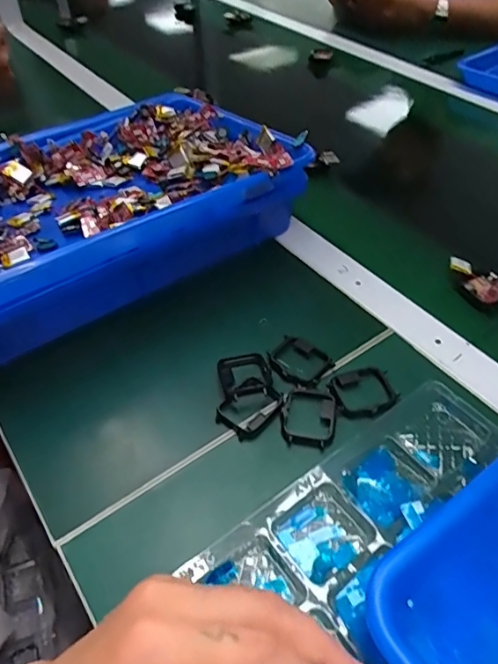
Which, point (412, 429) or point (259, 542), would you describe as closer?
point (259, 542)

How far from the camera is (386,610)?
237mm

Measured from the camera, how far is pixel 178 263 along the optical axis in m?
0.442

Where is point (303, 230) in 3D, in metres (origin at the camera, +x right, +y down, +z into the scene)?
(0.055, -0.104, 0.522)

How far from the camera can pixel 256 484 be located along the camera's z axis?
32.2 cm

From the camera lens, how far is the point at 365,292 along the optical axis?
46.3 cm

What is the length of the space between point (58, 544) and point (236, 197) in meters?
0.286

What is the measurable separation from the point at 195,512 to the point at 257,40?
1.095m

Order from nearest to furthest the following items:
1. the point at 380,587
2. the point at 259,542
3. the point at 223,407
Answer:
the point at 380,587 → the point at 259,542 → the point at 223,407

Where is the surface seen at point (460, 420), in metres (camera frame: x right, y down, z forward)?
(0.146, 0.061, 0.353)

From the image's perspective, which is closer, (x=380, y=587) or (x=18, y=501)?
(x=380, y=587)

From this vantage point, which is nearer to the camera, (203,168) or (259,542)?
(259,542)

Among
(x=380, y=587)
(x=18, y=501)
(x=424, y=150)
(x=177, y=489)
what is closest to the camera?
(x=380, y=587)

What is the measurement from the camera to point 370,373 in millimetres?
386

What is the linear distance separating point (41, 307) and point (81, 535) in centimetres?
17.0

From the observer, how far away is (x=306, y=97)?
4.512 ft

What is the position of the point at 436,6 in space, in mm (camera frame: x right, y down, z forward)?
(331, -573, 902)

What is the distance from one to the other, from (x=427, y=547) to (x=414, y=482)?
76mm

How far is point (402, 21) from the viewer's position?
918 mm

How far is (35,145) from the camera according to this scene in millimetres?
554

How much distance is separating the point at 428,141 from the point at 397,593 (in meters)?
1.498

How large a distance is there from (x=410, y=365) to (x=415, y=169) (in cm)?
134.0

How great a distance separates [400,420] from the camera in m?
0.352
